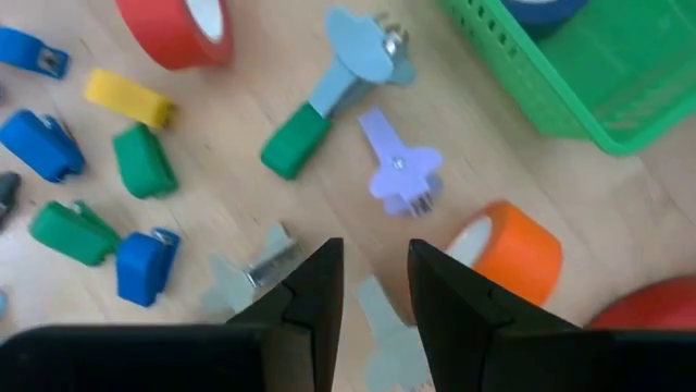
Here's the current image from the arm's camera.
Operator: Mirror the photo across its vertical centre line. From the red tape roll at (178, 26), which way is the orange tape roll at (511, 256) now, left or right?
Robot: left
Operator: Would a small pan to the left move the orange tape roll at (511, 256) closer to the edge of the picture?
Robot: yes
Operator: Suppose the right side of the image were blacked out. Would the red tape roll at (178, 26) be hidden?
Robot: no
